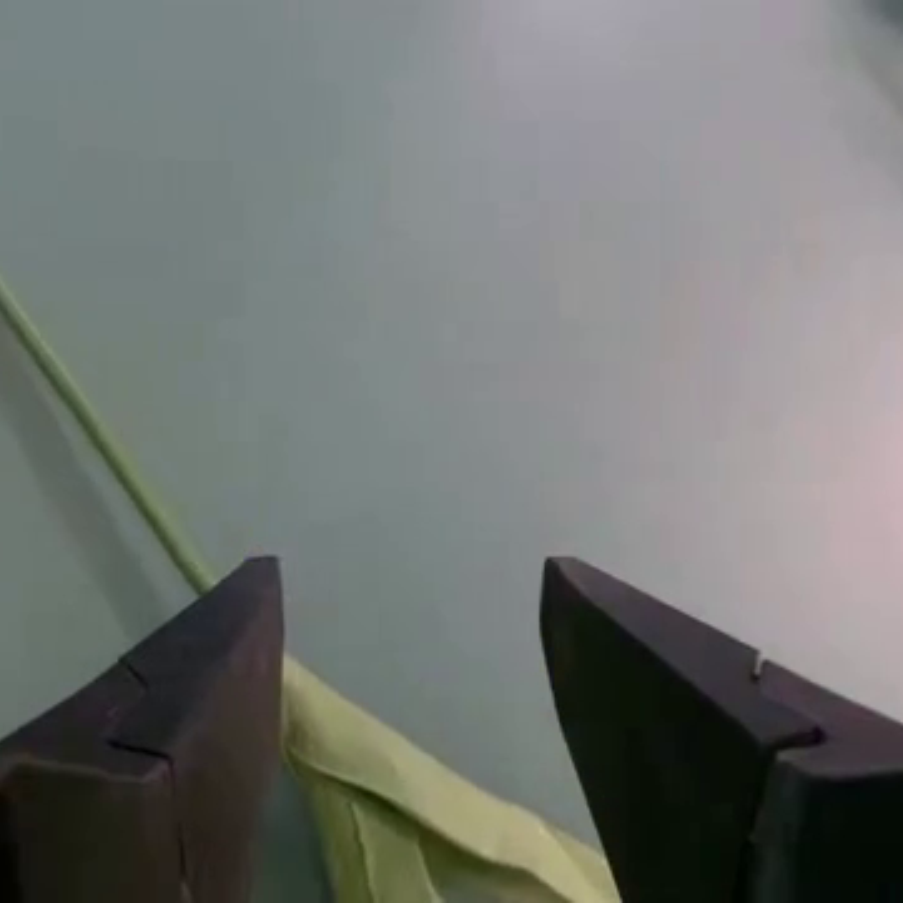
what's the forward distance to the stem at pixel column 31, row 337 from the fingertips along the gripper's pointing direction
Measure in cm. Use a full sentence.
The stem at pixel column 31, row 337 lies ahead of the gripper tips, along the gripper axis, by 5.5 cm.
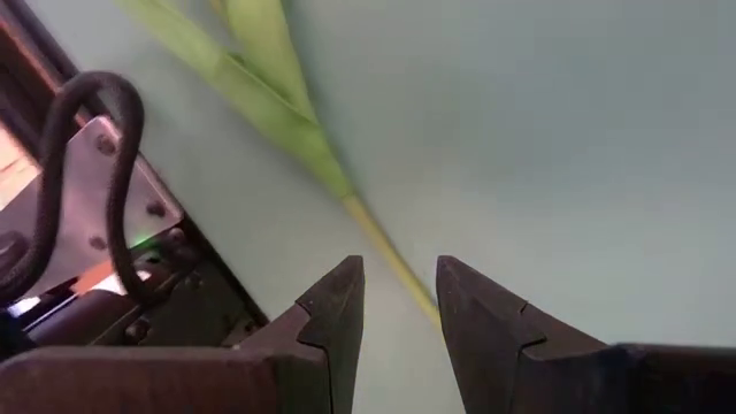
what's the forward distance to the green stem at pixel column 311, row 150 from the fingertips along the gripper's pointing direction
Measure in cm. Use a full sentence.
The green stem at pixel column 311, row 150 lies ahead of the gripper tips, along the gripper axis, by 3.6 cm.
